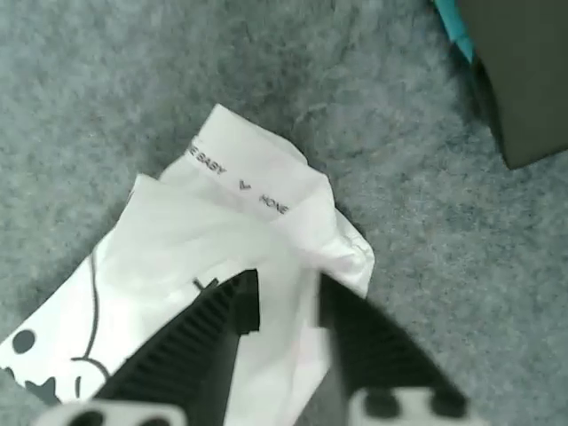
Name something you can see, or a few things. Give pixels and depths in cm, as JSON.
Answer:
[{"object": "grey worktop", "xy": [106, 80], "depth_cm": 15.1}, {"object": "white shirt", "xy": [222, 209], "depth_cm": 15.4}]

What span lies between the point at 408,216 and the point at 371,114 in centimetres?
4.4

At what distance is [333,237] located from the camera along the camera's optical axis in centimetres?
16.0

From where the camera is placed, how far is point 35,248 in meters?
0.170

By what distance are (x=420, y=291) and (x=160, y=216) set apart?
0.112 metres

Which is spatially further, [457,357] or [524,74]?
[457,357]

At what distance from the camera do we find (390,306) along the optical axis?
0.174 metres

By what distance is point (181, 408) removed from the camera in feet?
0.254

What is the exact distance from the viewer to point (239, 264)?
157 mm

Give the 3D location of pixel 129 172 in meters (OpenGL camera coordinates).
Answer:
(-0.058, 0.014, -0.160)

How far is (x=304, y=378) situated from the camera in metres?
0.167

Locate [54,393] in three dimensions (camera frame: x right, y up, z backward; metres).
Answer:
(-0.093, -0.077, -0.170)

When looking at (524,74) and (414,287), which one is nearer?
(524,74)

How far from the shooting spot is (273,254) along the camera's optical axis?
0.520 ft

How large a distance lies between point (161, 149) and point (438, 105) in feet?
0.350

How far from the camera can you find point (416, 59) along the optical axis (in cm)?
14.7

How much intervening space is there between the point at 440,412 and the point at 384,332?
2.8 cm
